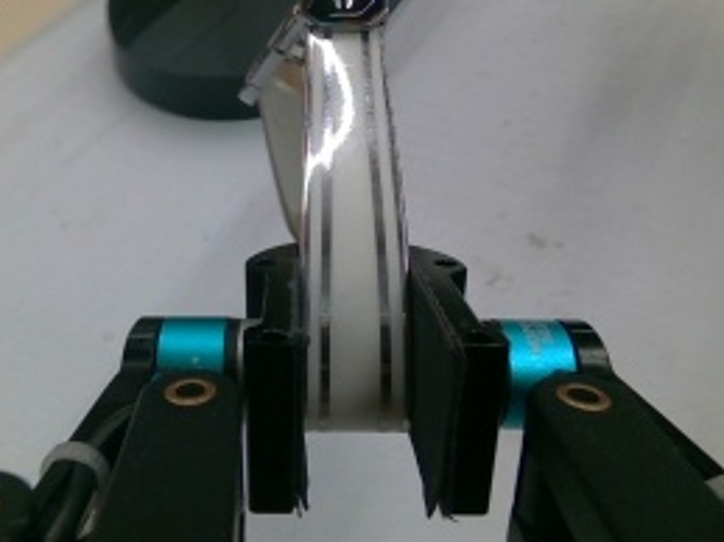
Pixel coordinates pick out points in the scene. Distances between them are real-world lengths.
Question: How far do you reckon point (717, 412) is from point (216, 115)? No need to be exact. Say it as you would aloud.
Answer: twenty-seven centimetres

Question: which one is more distant point (146, 88) or the shiny strap at (348, 255)
Answer: point (146, 88)

Question: How far is point (675, 367) from where the picture was taken? No need to be exact. Say it as you would aloud.
Answer: twenty-seven centimetres

Question: I want to know how far point (661, 48) is from the camera. No need to be exact. Say it as you would aloud.
Answer: forty centimetres

Question: Which is more close to camera, point (717, 412) or point (216, 115)?
Answer: point (717, 412)

Question: So how far away from us is point (719, 219) in this picture? No need to be exact. Say it as you would aloud.
Answer: thirty-two centimetres

Question: How much distance lies between the shiny strap at (348, 255) and point (146, 88), point to point? No need to be exact. Say it as you would aloud.
Answer: twenty-nine centimetres

